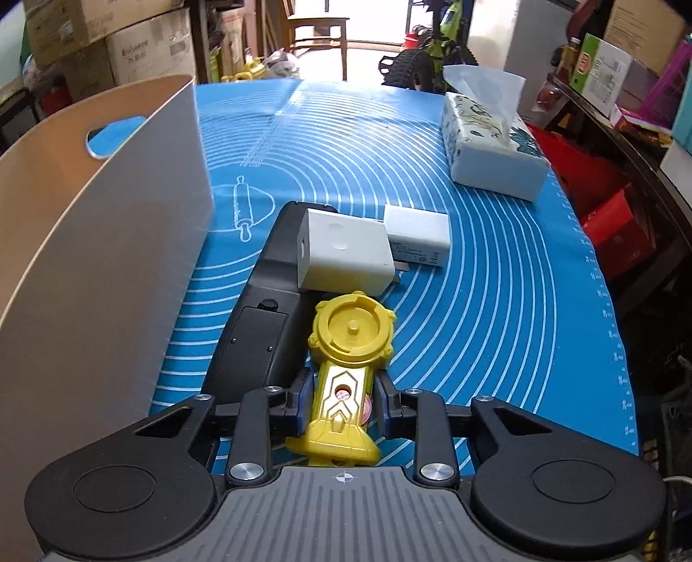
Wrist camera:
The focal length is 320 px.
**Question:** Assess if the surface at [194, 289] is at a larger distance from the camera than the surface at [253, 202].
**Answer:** no

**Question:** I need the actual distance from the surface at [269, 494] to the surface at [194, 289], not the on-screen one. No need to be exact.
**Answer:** 18 cm

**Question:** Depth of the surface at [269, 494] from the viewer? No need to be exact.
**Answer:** 5 cm

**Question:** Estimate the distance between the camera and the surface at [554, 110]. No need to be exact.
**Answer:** 77 cm

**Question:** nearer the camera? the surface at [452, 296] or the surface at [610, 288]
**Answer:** the surface at [452, 296]

